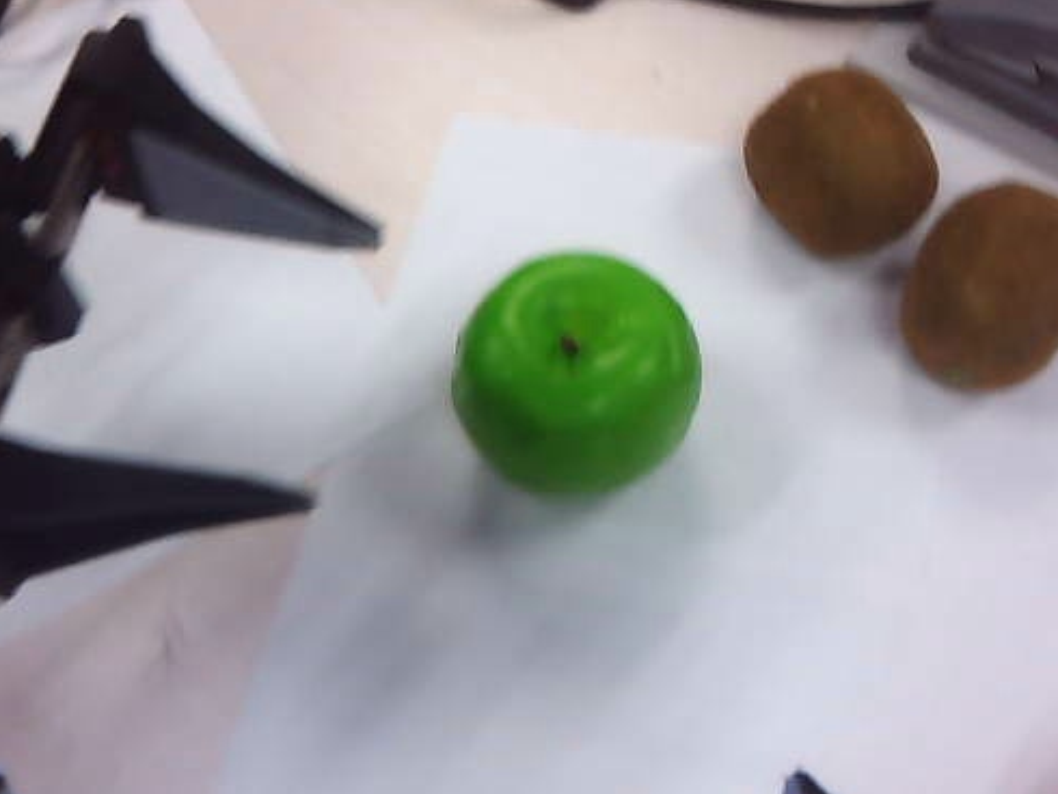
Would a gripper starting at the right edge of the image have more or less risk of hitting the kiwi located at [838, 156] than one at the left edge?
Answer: more
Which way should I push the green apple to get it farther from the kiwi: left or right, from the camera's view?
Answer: left
